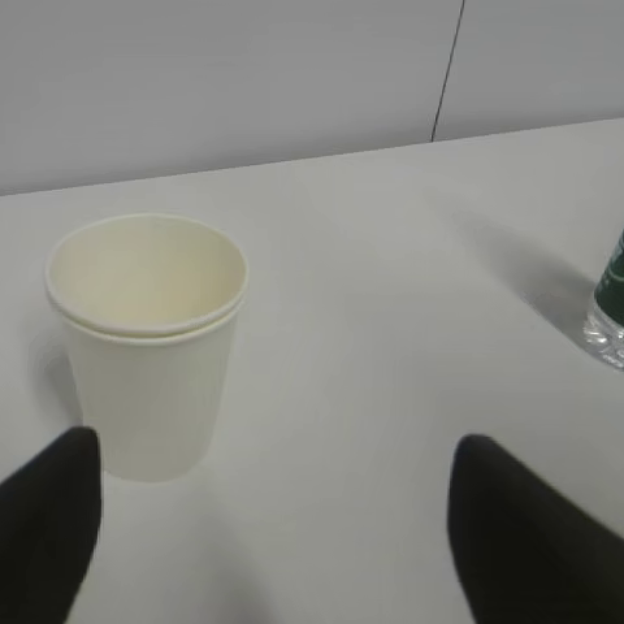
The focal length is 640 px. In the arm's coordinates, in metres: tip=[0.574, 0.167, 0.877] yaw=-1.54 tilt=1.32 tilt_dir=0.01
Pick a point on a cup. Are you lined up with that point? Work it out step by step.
Cup: pixel (151, 343)
Going straight down, the gripper lands: below the picture
Error right in the picture ~ -0.037 m
Error up in the picture ~ 0.069 m
Picture right, in the arm's axes = (cos(yaw), sin(yaw)) = (cos(-1.54), sin(-1.54)) = (0.031, -1.000)
Picture up, in the arm's axes = (-sin(yaw), cos(yaw)) = (1.000, 0.031)
Move = error right * picture right + error up * picture up = -0.037 * (0.031, -1.000) + 0.069 * (1.000, 0.031) = (0.068, 0.039) m
Goal = tip + move = (0.574, 0.167) + (0.068, 0.039) = (0.642, 0.206) m
Distance to move = sqrt(0.068**2 + 0.039**2) = 0.078 m
Lined up (within 0.02 m)? 0.078 >= 0.02, so no
